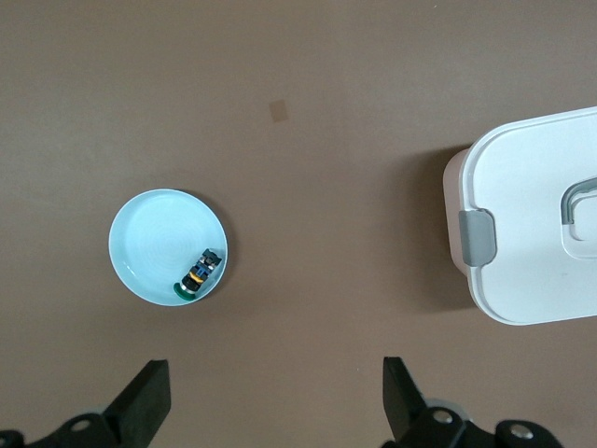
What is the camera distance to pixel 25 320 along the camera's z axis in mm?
600

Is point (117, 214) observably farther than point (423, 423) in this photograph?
Yes

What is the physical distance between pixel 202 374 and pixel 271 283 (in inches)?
7.91

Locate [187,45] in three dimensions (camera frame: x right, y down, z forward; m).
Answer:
(-0.166, -0.267, 0.524)

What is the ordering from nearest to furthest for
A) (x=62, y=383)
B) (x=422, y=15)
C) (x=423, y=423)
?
1. (x=423, y=423)
2. (x=422, y=15)
3. (x=62, y=383)

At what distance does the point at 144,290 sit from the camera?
22.60 inches

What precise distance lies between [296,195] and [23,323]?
50.5cm

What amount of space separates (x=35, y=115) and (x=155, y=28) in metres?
0.23

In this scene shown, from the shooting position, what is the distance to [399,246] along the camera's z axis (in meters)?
0.56

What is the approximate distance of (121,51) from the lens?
528 mm

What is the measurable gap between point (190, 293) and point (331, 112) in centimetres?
34.9

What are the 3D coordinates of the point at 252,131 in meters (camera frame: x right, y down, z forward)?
(-0.074, -0.145, 0.541)

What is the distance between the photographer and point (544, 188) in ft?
1.29

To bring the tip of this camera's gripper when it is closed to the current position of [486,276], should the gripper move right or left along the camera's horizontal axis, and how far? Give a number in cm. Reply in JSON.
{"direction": "right", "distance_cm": 22.2}

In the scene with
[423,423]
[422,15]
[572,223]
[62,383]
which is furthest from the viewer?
[62,383]

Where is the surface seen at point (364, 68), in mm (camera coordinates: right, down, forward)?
(91, -232, 523)

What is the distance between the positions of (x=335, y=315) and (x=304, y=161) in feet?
0.81

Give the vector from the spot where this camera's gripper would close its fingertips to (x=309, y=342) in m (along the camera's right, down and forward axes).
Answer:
(0.023, 0.125, 0.429)

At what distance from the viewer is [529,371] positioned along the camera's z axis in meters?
0.59

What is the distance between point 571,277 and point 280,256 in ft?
1.24

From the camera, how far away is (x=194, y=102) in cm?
53.7

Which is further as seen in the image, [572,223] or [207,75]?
[207,75]

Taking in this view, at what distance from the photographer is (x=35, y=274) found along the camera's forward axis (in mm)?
586

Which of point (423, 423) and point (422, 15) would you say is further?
point (422, 15)

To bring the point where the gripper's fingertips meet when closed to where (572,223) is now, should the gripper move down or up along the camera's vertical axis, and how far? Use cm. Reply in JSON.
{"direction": "up", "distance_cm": 6.7}

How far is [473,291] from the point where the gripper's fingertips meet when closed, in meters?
0.33

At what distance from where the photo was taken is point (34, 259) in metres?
0.58
